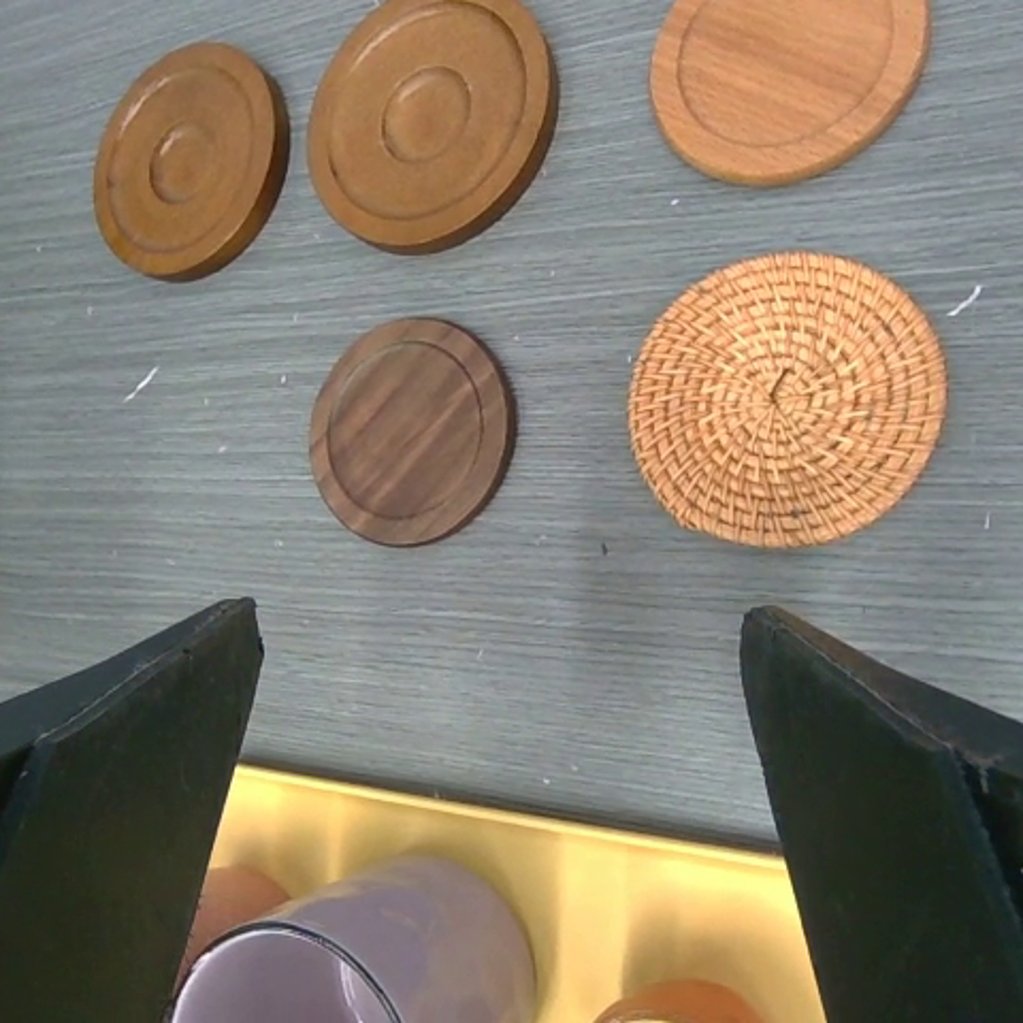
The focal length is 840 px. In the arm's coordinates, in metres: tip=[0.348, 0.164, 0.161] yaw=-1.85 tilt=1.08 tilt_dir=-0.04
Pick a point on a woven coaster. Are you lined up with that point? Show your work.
Woven coaster: at (787, 395)
Going straight down, the gripper lands at: (677, 634)
Error right in the image: about 0.041 m
Error up in the image: about 0.075 m
Image right, in the arm's axes = (cos(yaw), sin(yaw)) = (cos(-1.85), sin(-1.85)) = (-0.276, -0.961)
Image up, in the arm's axes = (-sin(yaw), cos(yaw)) = (0.961, -0.276)
Move = error right * image right + error up * image up = 0.041 * (-0.276, -0.961) + 0.075 * (0.961, -0.276) = (0.061, -0.060) m
Goal = tip + move = (0.348, 0.164) + (0.061, -0.060) = (0.409, 0.104) m
Length of the move = sqrt(0.061^2 + (-0.060)^2) = 0.086 m
Lined up (within 0.02 m)? 0.086 >= 0.02, so no
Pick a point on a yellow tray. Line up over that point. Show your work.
Yellow tray: at (621, 911)
Going straight down, the gripper lands at: (677, 634)
Error right in the image: about -0.022 m
Error up in the image: about -0.092 m
Image right, in the arm's axes = (cos(yaw), sin(yaw)) = (cos(-1.85), sin(-1.85)) = (-0.276, -0.961)
Image up, in the arm's axes = (-sin(yaw), cos(yaw)) = (0.961, -0.276)
Move = error right * image right + error up * image up = -0.022 * (-0.276, -0.961) + (-0.092) * (0.961, -0.276) = (-0.082, 0.047) m
Goal = tip + move = (0.348, 0.164) + (-0.082, 0.047) = (0.266, 0.211) m
Length of the move = sqrt((-0.082)^2 + 0.047^2) = 0.095 m
Lined up already (within 0.02 m)? 0.095 >= 0.02, so no
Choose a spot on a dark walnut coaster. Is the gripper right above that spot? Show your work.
Dark walnut coaster: at (414, 414)
Going straight down, the gripper lands at: (677, 634)
Error right in the image: about -0.097 m
Error up in the image: about 0.085 m
Image right, in the arm's axes = (cos(yaw), sin(yaw)) = (cos(-1.85), sin(-1.85)) = (-0.276, -0.961)
Image up, in the arm's axes = (-sin(yaw), cos(yaw)) = (0.961, -0.276)
Move = error right * image right + error up * image up = -0.097 * (-0.276, -0.961) + 0.085 * (0.961, -0.276) = (0.108, 0.070) m
Goal = tip + move = (0.348, 0.164) + (0.108, 0.070) = (0.456, 0.234) m
Length of the move = sqrt(0.108^2 + 0.070^2) = 0.129 m
Lined up (within 0.02 m)? 0.129 >= 0.02, so no
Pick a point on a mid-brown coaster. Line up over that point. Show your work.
Mid-brown coaster: at (190, 169)
Going straight down, the gripper lands at: (677, 634)
Error right in the image: about -0.214 m
Error up in the image: about 0.213 m
Image right, in the arm's axes = (cos(yaw), sin(yaw)) = (cos(-1.85), sin(-1.85)) = (-0.276, -0.961)
Image up, in the arm's axes = (-sin(yaw), cos(yaw)) = (0.961, -0.276)
Move = error right * image right + error up * image up = -0.214 * (-0.276, -0.961) + 0.213 * (0.961, -0.276) = (0.264, 0.147) m
Goal = tip + move = (0.348, 0.164) + (0.264, 0.147) = (0.612, 0.311) m
Length of the move = sqrt(0.264^2 + 0.147^2) = 0.302 m
Lined up already (within 0.02 m)? 0.302 >= 0.02, so no
